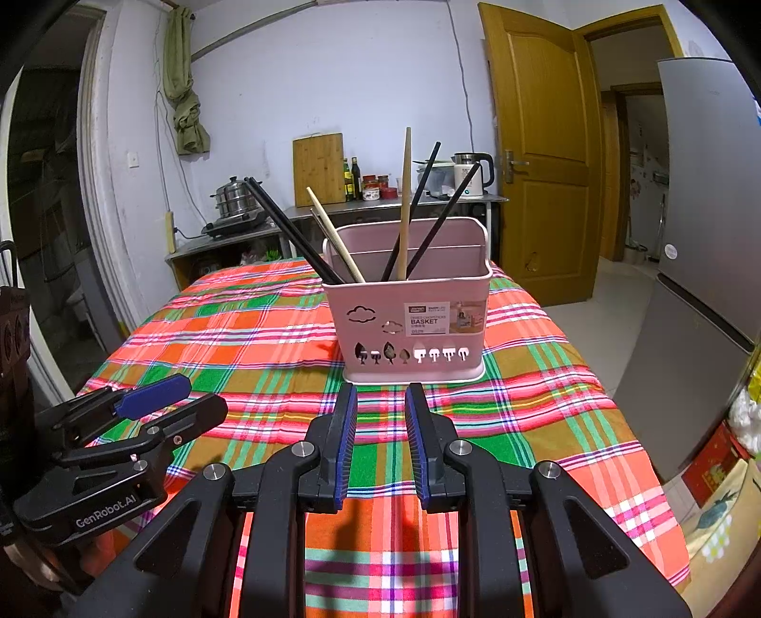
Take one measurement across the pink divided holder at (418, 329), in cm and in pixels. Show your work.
Physical size ≈ 13.5 cm
Edges: (330, 307), (487, 297)
Size in pixels = sqrt((487 - 330)^2 + (307 - 297)^2) = 157 px
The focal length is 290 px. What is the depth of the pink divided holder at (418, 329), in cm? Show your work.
Distance = focal length * physical size / size in pixels = 290 * 13.5 / 157 = 24.9 cm
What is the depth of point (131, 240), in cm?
101.1
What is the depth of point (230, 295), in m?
0.534
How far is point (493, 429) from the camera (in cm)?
22.1
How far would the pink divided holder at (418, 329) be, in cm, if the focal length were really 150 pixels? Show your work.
Distance = focal length * physical size / size in pixels = 150 * 13.5 / 157 = 12.9 cm
